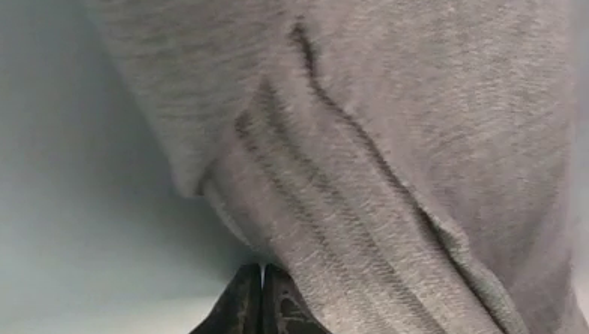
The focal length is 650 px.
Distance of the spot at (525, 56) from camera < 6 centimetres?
No.

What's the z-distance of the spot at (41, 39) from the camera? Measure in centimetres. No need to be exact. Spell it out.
Ten centimetres.

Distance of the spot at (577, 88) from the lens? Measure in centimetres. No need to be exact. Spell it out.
Nineteen centimetres.

